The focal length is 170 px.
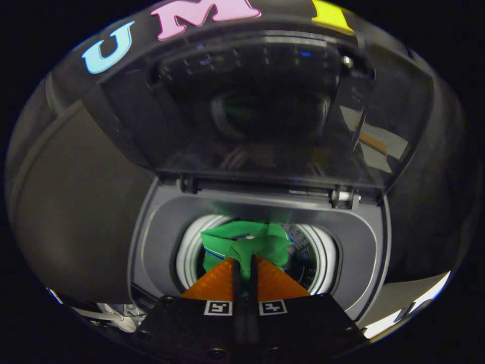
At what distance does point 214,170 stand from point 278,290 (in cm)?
15.7

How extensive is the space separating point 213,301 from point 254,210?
5.95 inches

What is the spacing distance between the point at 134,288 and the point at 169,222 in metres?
0.156

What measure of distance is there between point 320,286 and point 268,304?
7.41 inches

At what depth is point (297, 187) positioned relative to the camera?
0.618 ft

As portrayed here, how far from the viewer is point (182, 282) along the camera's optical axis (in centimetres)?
22.4

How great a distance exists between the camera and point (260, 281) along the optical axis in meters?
0.093

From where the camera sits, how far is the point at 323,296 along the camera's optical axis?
61mm

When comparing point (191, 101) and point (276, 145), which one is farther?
point (276, 145)

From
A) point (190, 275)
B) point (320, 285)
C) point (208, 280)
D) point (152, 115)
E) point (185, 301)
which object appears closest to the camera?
point (185, 301)

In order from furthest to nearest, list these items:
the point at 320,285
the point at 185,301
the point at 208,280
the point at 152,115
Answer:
the point at 320,285
the point at 152,115
the point at 208,280
the point at 185,301

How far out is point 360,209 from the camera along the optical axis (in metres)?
0.172

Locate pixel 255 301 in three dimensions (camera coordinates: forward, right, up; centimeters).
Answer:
(6.8, 0.7, -7.5)

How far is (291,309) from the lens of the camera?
0.054 metres

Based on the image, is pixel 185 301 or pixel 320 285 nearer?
pixel 185 301

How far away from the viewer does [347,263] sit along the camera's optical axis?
173 millimetres

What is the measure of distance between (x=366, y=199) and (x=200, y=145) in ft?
0.705

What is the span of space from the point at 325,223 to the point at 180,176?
21.6cm

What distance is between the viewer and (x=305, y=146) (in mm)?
134

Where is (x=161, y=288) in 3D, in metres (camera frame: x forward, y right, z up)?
(0.178, -0.124, -0.182)

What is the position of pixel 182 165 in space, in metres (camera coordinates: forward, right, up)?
(0.196, -0.074, 0.023)

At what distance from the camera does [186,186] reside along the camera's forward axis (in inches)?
8.61

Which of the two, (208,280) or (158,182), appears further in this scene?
(158,182)
